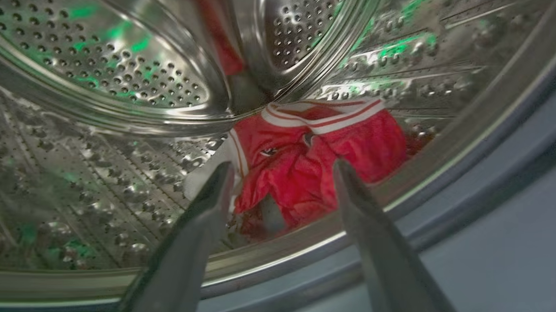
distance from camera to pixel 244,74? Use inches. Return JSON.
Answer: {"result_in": 16.0}
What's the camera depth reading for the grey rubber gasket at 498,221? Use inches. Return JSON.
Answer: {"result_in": 4.7}
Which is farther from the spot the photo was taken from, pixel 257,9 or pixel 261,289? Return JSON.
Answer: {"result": "pixel 257,9"}
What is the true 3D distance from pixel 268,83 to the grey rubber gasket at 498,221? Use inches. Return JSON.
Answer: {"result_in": 14.2}
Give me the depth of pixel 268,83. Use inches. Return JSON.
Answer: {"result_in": 16.5}
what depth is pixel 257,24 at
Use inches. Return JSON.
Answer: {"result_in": 14.2}
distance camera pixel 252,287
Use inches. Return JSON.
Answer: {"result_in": 6.6}
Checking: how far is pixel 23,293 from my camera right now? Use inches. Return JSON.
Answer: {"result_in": 5.0}
